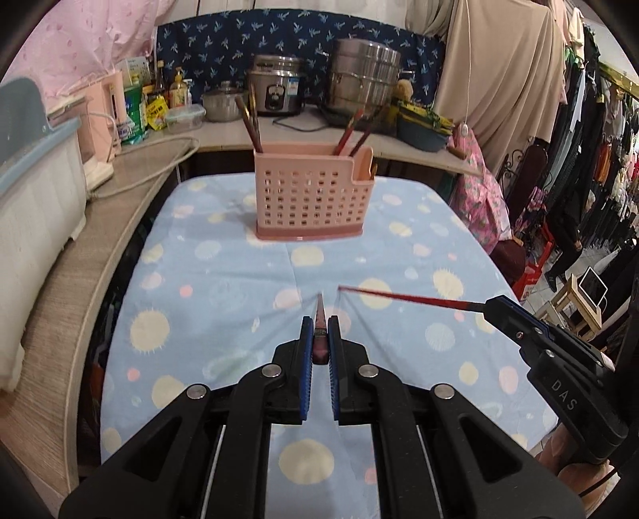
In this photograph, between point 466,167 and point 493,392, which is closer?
point 493,392

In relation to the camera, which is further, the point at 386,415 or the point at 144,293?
the point at 144,293

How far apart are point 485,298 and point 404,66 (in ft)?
3.90

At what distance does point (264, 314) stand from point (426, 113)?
34.71 inches

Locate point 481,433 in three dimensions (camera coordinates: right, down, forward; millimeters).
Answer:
(42, 45, 41)

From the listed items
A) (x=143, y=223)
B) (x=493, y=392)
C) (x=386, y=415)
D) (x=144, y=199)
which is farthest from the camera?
(x=143, y=223)

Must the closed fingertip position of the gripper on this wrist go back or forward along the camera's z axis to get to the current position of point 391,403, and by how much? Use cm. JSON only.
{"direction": "back", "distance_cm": 7.4}

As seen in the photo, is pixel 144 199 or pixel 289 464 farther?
pixel 144 199

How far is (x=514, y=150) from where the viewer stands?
104.3 centimetres

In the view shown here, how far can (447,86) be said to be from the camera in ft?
2.95

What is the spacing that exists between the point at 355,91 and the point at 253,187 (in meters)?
0.57

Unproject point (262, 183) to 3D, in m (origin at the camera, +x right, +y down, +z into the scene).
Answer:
(-0.082, -0.106, 0.329)

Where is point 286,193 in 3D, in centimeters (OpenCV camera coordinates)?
(-4.8, -9.4, 34.4)

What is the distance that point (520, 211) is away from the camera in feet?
3.63

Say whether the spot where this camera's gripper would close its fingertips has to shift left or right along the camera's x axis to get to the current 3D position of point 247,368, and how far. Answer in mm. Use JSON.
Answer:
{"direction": "left", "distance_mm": 81}

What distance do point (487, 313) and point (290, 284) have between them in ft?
0.83

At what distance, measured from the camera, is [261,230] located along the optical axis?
0.39 meters

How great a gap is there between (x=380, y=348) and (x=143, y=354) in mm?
299

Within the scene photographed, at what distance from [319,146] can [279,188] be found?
0.10m

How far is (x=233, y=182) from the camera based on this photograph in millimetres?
519

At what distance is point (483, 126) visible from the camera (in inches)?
40.72

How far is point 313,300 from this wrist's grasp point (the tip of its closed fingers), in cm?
19.5

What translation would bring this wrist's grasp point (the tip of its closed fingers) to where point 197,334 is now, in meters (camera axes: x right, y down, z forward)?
(-0.150, 0.058, 0.133)

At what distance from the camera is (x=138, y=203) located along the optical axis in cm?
32.8

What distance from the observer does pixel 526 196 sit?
1046 millimetres

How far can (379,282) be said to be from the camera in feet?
1.19

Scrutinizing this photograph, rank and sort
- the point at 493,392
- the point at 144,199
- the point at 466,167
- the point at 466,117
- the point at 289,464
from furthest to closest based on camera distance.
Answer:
the point at 466,117, the point at 466,167, the point at 144,199, the point at 493,392, the point at 289,464
